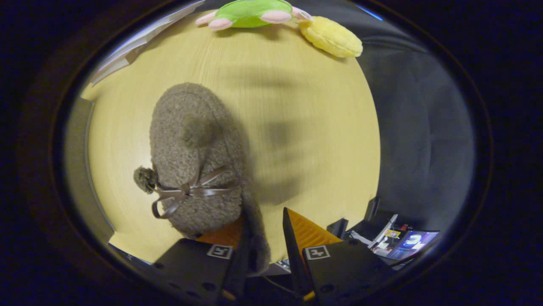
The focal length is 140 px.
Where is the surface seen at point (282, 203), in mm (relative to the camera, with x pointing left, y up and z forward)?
(-11, -80, 204)

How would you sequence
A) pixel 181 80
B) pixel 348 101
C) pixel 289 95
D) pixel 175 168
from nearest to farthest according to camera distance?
1. pixel 175 168
2. pixel 181 80
3. pixel 289 95
4. pixel 348 101

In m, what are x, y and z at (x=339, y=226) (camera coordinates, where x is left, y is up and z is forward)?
(-0.143, -0.176, 0.254)

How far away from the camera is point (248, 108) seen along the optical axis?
17.4cm

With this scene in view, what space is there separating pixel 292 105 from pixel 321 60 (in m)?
0.177

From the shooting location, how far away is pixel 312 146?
8.57 inches

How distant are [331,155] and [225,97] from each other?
204mm

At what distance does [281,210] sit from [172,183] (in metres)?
0.170

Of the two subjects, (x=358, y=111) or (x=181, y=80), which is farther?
(x=358, y=111)

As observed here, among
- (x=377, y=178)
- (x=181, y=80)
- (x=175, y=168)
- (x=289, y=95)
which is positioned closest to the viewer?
(x=175, y=168)

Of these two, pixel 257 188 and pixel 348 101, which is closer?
pixel 257 188

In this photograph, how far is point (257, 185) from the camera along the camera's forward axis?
187mm

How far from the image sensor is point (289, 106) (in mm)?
198

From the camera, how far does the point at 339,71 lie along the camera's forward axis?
0.796ft

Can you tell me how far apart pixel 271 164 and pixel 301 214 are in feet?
0.387

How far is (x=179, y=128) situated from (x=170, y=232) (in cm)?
18.7

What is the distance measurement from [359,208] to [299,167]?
0.798 feet

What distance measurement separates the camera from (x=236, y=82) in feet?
0.536

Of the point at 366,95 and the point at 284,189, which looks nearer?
the point at 284,189

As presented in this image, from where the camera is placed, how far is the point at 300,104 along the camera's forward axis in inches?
8.05

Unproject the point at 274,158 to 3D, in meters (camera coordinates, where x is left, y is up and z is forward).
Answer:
(0.002, 0.000, 0.194)

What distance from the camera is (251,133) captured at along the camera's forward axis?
0.179 metres

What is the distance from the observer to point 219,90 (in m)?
0.155
